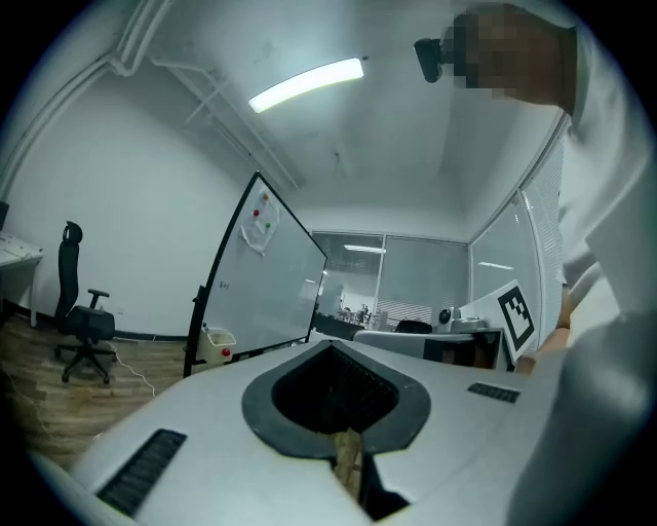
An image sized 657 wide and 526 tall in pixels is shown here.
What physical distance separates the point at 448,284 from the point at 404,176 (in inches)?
77.50

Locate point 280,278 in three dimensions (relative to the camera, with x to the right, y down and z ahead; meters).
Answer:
(-0.309, 0.091, 0.983)

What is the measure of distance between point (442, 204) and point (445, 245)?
697mm

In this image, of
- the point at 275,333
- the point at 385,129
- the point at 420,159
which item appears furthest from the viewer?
the point at 420,159

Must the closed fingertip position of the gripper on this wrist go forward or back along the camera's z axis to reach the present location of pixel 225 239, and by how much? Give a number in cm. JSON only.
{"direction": "forward", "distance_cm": 45.7}

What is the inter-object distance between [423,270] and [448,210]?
1.101 metres

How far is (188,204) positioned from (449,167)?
4.164 m

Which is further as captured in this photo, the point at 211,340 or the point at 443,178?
the point at 443,178

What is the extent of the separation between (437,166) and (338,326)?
3077 millimetres

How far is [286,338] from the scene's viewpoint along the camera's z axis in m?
1.139

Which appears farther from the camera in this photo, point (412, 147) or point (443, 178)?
point (443, 178)

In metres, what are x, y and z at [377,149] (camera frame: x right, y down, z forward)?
(0.805, -1.899, 2.137)

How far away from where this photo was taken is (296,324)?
126.4 centimetres

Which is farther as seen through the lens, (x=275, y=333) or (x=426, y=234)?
(x=426, y=234)

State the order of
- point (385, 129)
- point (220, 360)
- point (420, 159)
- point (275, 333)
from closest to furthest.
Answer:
point (220, 360) → point (275, 333) → point (385, 129) → point (420, 159)

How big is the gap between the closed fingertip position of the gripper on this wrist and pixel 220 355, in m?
0.628

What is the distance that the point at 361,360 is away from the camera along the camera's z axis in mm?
80

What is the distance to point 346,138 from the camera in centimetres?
205.7

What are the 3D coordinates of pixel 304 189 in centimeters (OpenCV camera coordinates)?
(-50.2, -159.5, 306.1)

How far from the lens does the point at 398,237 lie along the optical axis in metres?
2.181

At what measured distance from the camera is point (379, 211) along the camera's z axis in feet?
7.790

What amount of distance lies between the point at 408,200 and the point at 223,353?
2.832 meters

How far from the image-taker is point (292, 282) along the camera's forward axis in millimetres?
1120

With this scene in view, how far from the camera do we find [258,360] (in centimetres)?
7.6

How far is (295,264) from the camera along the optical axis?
3.700ft

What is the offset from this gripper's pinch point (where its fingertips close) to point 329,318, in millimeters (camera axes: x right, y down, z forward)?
(4, 746, 2104)

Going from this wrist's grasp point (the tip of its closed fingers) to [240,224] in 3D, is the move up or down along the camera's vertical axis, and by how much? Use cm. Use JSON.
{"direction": "up", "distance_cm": 23.4}
